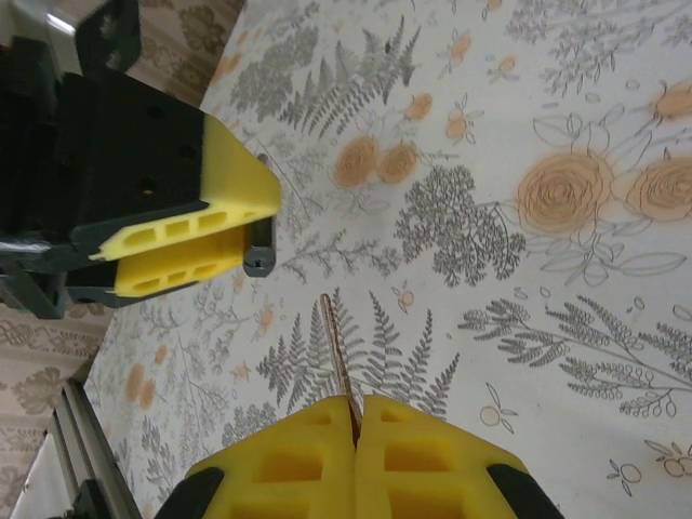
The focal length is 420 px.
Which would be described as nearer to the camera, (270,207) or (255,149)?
(270,207)

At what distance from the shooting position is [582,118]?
19.4 centimetres

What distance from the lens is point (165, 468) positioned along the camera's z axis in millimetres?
343

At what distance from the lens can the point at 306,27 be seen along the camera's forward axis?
42.2 centimetres

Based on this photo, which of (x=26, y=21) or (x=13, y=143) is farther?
(x=26, y=21)

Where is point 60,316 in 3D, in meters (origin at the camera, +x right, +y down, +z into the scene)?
(-0.109, 0.021, 0.157)

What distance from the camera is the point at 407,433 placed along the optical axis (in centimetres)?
7.3

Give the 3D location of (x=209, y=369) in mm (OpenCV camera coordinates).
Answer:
(-115, 90, 345)

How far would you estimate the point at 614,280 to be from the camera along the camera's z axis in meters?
0.164

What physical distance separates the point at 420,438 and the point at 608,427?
0.117 meters

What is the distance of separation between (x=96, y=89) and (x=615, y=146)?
7.93 inches

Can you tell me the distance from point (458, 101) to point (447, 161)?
4.0 centimetres

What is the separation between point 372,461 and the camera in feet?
0.216

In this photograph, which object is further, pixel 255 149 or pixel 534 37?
pixel 255 149

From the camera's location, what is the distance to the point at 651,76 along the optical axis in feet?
0.585

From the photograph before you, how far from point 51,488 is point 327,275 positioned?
48.5cm

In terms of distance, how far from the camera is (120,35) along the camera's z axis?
7.09 inches
